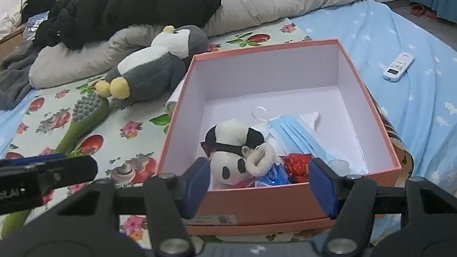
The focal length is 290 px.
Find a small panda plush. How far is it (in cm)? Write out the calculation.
Position in the image: (238, 152)
Edge pixels: (227, 120), (248, 177)
Size in pixels = sqrt((248 - 227)^2 + (177 - 120)^2) = 61 px
Real size: about 9.9 cm
Depth = focal length * real size / size in pixels = 290 * 9.9 / 61 = 47.1 cm
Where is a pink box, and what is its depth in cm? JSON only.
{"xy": [302, 77], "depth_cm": 62.4}
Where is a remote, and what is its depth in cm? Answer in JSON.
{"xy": [403, 61], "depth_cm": 67.5}
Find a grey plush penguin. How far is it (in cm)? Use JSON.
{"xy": [153, 70], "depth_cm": 62.0}
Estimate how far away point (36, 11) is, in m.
1.511
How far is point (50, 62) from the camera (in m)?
0.827
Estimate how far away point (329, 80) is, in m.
0.627
